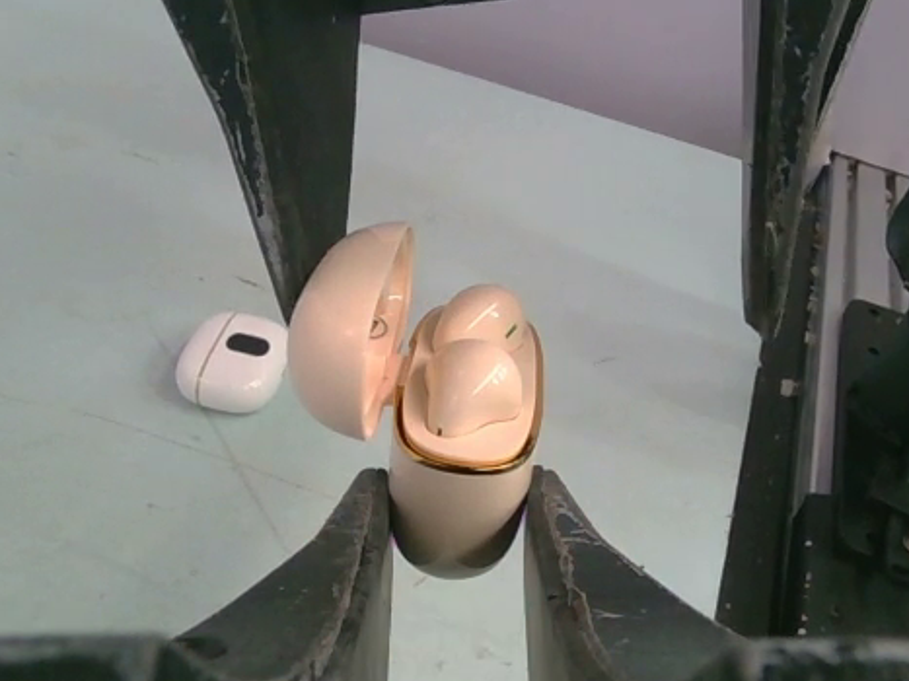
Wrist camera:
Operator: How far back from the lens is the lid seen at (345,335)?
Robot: 11.7 cm
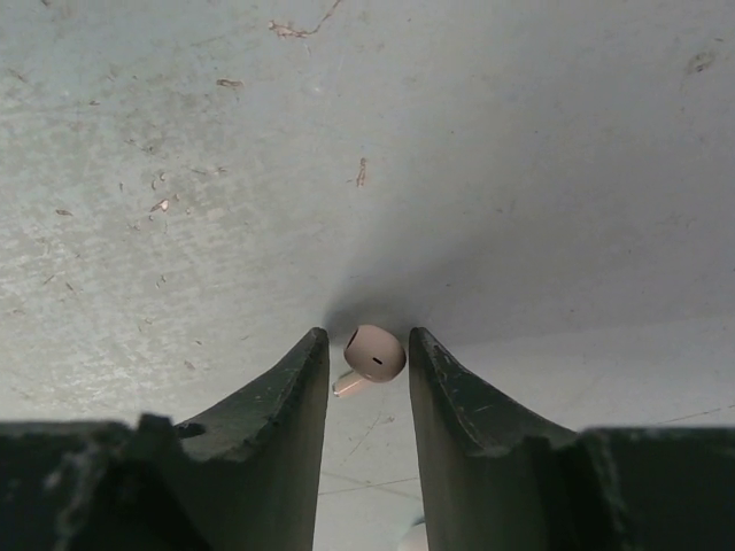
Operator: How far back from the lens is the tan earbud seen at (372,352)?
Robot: 14.4 cm
